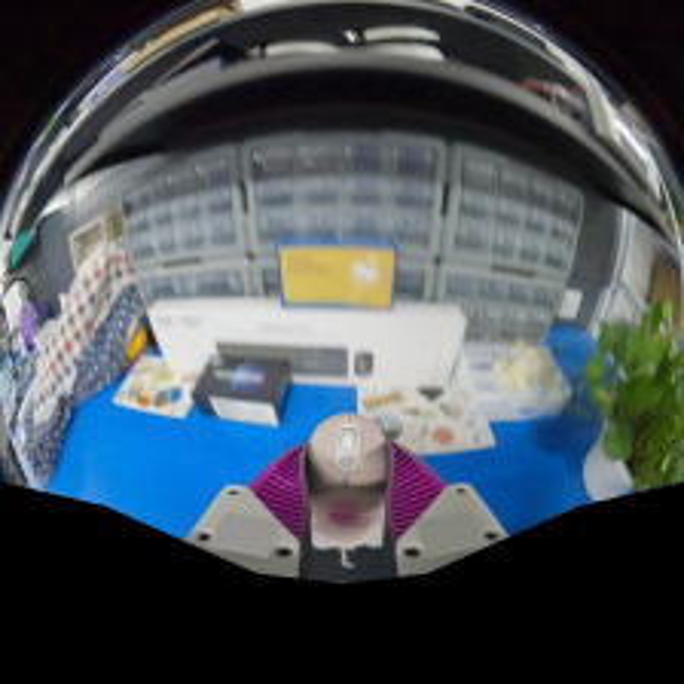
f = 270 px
Which is further into the scene, the spot at pixel (389, 371) or the spot at pixel (331, 551)? Return JSON.
Answer: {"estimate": "spot at pixel (389, 371)"}
I want to know how far the spot at pixel (273, 258) is from the camera. In inches, please. Return JSON.
Answer: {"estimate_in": 15.4}
i need the depth for the spot at pixel (374, 374)
In inches, please. Return JSON.
Answer: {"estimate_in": 17.0}
How far away does the spot at pixel (248, 181) sit from the point where this was shot? In inches, please. Return JSON.
Answer: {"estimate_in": 12.5}
